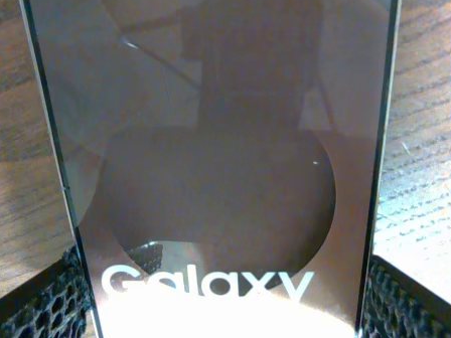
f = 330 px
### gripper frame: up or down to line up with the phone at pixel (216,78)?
up

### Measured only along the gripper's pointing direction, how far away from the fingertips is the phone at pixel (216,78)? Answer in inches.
0.2

